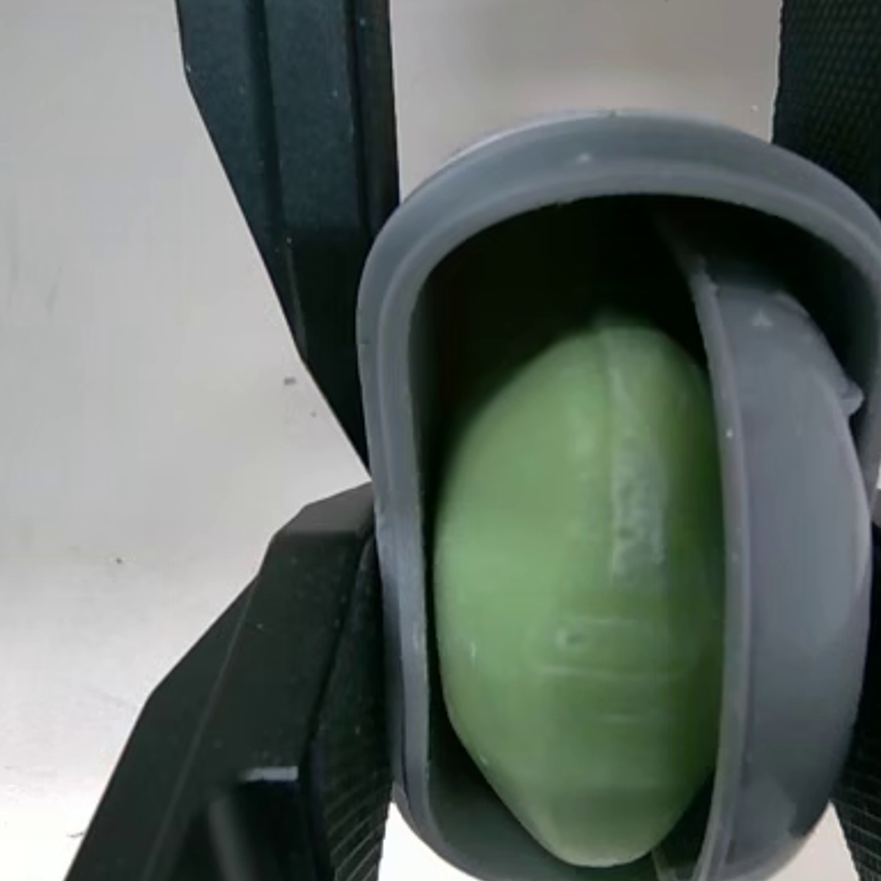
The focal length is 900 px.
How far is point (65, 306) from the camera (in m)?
0.140
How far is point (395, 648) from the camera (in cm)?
6.9
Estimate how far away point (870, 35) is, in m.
0.076
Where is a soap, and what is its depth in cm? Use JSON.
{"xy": [577, 540], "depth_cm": 5.8}
